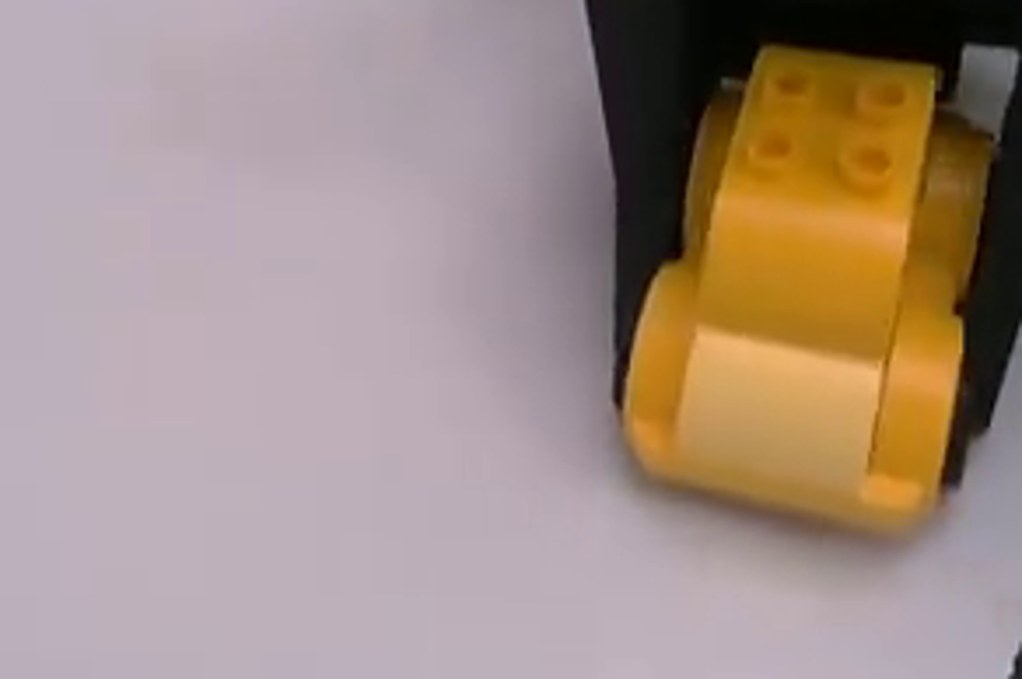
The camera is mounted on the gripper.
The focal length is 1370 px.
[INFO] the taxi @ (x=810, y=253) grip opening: 0.052 m
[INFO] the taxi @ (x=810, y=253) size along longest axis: 0.084 m
